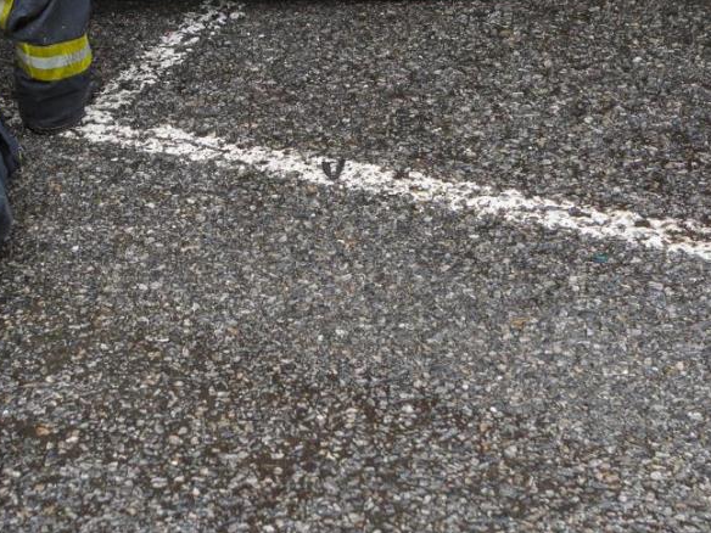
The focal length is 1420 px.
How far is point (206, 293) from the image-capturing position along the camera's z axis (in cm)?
239

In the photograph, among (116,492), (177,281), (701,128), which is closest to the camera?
(116,492)

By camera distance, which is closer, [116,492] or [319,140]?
[116,492]

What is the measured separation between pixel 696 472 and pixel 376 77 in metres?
1.26

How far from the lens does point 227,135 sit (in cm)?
283

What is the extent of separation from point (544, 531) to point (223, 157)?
43.5 inches

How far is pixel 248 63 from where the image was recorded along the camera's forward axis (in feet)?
10.1

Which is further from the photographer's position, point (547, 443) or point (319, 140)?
point (319, 140)

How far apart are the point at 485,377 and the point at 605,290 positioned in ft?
1.06

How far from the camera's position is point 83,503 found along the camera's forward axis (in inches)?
77.9

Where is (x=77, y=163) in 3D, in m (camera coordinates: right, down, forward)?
(-0.54, -0.20, 2.75)

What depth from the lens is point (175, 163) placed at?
274 cm

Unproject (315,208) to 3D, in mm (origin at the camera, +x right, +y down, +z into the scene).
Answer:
(-73, -107, 2610)

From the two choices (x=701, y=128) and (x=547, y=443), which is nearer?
(x=547, y=443)

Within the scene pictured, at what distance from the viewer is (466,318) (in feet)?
7.71

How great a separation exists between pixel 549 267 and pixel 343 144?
54 cm

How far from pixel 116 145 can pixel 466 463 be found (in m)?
1.10

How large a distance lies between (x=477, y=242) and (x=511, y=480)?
0.59 meters

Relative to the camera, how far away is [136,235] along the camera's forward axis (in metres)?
2.54

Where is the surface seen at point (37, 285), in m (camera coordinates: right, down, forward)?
(-0.54, 0.03, 2.41)

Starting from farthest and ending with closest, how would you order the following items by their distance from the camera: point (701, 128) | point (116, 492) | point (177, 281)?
1. point (701, 128)
2. point (177, 281)
3. point (116, 492)

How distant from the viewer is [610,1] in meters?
3.32

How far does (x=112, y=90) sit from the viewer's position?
3.00m
